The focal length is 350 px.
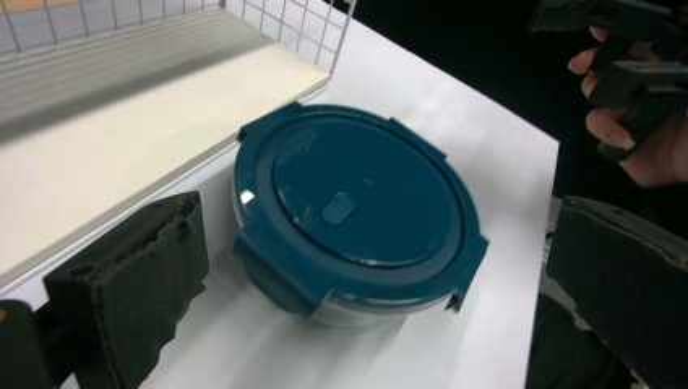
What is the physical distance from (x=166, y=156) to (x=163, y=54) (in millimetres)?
126

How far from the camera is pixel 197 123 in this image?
0.270 metres

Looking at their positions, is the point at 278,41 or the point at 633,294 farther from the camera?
the point at 278,41

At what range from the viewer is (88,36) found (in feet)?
0.962

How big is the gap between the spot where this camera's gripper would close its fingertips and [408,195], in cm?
9.9

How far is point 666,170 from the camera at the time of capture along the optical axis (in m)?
0.276

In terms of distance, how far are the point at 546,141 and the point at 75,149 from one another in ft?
1.681

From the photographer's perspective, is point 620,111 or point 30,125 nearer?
point 30,125

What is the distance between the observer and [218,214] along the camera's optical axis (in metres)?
0.240

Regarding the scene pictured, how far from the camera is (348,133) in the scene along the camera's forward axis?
22.9cm

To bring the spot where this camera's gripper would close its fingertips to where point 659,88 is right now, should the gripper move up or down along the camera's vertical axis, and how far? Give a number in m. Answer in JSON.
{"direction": "up", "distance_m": 0.063}

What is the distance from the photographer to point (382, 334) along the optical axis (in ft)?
0.727

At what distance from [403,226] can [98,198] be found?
0.178 m

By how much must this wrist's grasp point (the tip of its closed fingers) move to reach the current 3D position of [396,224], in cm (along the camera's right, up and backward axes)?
(1.9, -0.9, -7.7)

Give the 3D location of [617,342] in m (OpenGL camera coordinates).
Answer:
(0.055, -0.030, -0.071)

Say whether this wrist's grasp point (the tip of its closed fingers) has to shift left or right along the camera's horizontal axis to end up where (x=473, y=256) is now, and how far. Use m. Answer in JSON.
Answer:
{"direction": "right", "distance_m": 0.062}

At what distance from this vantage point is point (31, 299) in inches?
6.87

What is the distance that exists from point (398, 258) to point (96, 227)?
173 millimetres

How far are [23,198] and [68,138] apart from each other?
0.051m

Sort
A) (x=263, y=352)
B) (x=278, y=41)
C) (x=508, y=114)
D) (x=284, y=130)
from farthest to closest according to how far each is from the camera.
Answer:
1. (x=508, y=114)
2. (x=278, y=41)
3. (x=284, y=130)
4. (x=263, y=352)

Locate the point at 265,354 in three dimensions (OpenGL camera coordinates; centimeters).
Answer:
(-4.3, -8.8, -19.3)

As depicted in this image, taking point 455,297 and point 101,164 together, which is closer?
point 455,297

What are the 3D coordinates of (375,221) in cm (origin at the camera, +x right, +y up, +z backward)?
(1.7, -1.4, -18.7)

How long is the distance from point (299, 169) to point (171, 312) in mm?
126

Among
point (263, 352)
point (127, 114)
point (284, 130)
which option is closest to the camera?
point (263, 352)

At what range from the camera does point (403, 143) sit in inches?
9.50

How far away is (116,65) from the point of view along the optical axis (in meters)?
0.282
